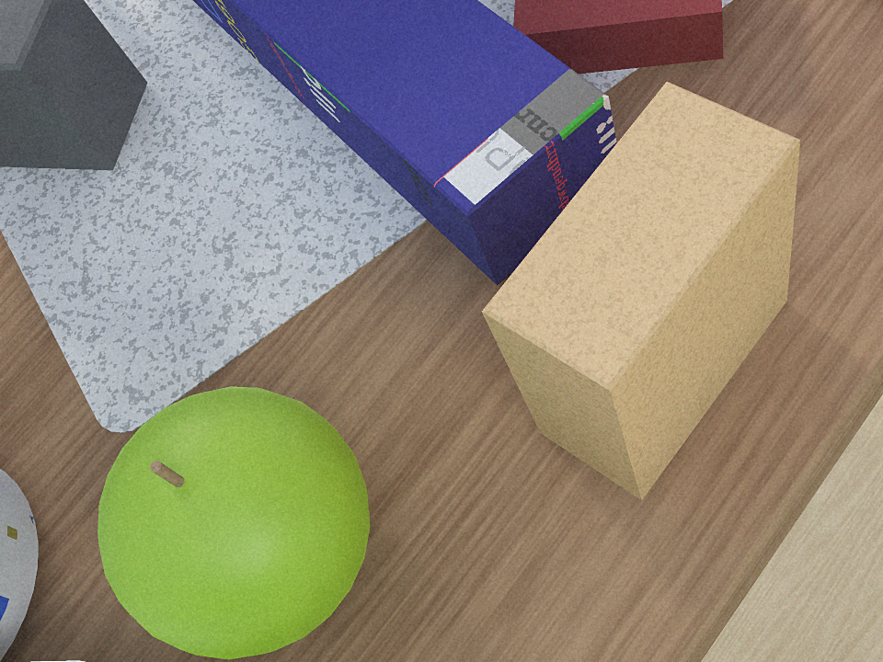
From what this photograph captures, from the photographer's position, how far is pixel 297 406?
0.24m

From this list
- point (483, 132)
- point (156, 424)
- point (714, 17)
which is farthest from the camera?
point (714, 17)

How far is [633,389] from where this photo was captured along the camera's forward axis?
20.0cm

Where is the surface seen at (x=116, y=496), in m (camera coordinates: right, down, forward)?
(-0.071, 0.036, 0.226)

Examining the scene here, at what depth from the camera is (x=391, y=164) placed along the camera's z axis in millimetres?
286

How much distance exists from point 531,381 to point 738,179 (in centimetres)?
6.1

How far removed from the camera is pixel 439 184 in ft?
0.86

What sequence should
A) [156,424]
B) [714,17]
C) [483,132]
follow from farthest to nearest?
[714,17]
[483,132]
[156,424]

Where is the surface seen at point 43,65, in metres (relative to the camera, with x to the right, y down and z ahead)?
(-0.119, -0.079, 0.308)

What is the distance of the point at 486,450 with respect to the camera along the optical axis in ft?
0.88

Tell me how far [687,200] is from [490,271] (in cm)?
8.5

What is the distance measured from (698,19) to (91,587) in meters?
0.23

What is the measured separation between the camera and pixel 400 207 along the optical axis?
30.8 cm

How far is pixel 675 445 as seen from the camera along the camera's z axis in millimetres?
249

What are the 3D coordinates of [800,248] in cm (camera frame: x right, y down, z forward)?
(9.4, -2.2, 26.9)

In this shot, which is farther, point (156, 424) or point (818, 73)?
point (818, 73)

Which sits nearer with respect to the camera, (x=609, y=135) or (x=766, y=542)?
(x=766, y=542)

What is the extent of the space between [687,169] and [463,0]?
4.30 inches

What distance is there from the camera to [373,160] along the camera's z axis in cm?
30.4

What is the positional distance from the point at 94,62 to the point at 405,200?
113 millimetres

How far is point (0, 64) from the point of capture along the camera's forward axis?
11.81 inches

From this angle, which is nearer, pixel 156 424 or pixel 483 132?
pixel 156 424

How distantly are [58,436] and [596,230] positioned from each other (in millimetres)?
181
